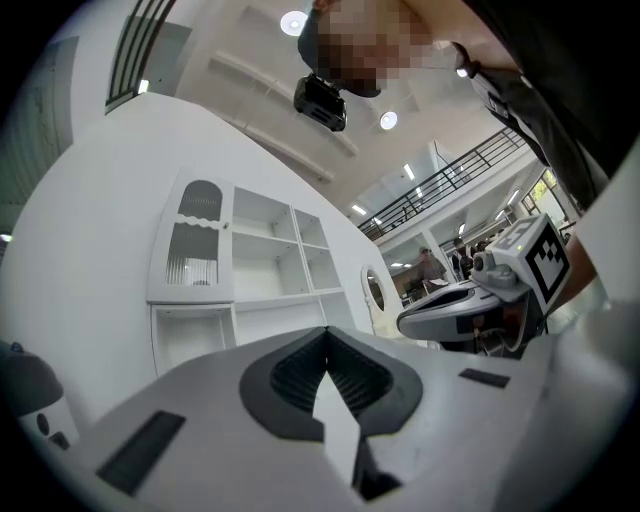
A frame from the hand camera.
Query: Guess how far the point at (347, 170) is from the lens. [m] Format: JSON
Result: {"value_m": 5.1}
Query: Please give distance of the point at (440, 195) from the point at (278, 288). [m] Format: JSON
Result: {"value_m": 5.0}
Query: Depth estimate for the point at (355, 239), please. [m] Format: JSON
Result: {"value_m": 2.2}
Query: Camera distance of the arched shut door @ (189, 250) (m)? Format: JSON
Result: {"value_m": 0.4}
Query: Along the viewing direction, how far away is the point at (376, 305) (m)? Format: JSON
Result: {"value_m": 1.6}
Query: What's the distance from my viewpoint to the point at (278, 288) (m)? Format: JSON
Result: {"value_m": 0.9}
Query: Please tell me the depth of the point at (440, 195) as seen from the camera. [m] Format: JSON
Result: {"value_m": 3.6}
